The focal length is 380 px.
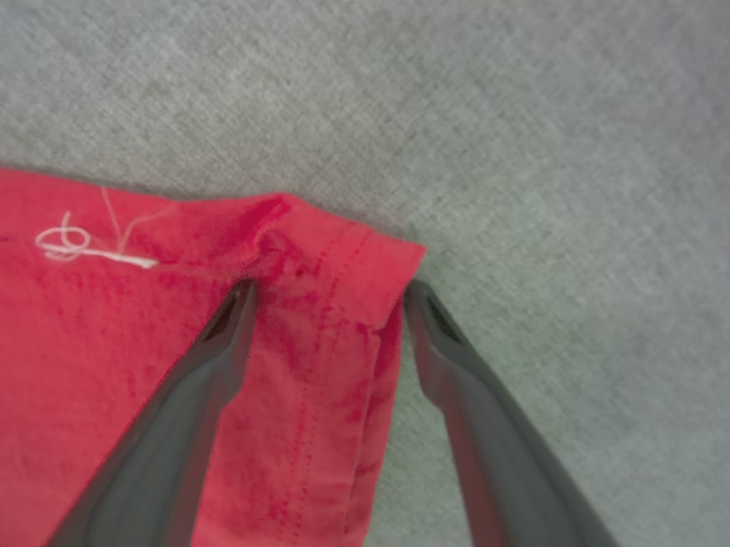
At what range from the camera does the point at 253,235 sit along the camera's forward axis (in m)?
0.084

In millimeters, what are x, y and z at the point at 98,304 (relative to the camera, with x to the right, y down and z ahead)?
(-66, 8, 86)

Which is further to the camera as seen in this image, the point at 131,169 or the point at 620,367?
the point at 620,367

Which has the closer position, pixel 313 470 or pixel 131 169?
pixel 131 169

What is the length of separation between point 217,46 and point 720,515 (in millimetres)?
232

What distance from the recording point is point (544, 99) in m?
0.089

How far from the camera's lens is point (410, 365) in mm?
106

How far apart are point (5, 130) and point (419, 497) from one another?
0.492ft

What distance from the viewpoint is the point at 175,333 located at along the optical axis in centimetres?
9.1

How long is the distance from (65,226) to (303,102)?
6.1cm

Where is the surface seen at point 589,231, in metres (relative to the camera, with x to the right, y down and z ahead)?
(0.057, -0.011, 0.101)

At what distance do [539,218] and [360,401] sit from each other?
6.5cm

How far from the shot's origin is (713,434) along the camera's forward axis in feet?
0.435

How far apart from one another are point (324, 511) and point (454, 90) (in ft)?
0.390

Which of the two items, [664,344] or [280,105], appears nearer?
[280,105]

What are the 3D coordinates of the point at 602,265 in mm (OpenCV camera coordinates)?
(62, -2, 105)

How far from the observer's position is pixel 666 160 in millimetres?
100

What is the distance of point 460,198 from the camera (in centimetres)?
9.2

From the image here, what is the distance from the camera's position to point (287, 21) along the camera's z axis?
7.5cm

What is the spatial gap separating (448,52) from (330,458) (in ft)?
0.348

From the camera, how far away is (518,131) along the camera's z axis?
90mm
